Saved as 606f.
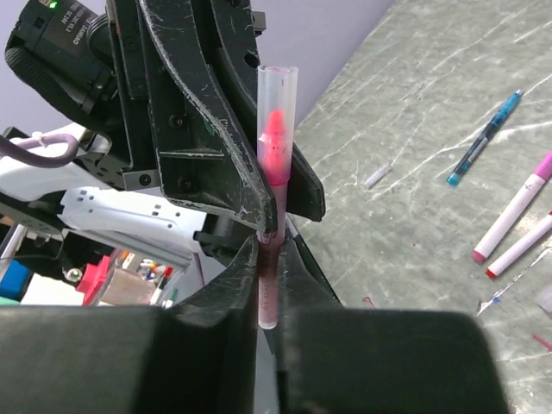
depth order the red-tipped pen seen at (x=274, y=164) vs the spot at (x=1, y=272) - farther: the spot at (x=1, y=272)
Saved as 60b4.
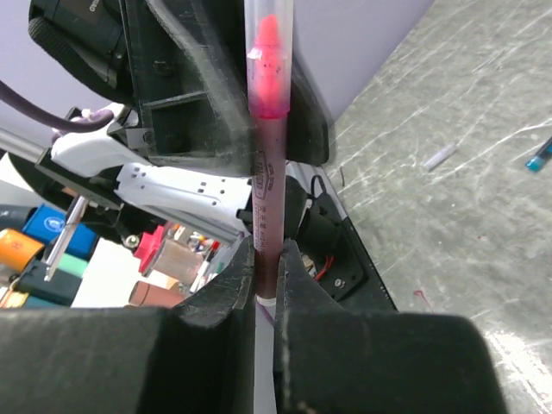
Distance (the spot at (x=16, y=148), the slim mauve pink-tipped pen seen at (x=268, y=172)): 71.1 cm
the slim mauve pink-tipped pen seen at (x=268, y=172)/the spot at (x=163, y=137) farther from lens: the spot at (x=163, y=137)
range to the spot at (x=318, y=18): 59.5 cm
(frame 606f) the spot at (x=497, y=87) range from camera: 38.5 cm
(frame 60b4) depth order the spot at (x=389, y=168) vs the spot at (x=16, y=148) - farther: the spot at (x=16, y=148)
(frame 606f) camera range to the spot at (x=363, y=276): 41.0 cm
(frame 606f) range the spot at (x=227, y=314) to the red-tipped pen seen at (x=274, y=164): 6.0 cm
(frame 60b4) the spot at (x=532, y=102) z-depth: 34.6 cm
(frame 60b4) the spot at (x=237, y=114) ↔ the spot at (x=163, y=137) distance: 6.6 cm
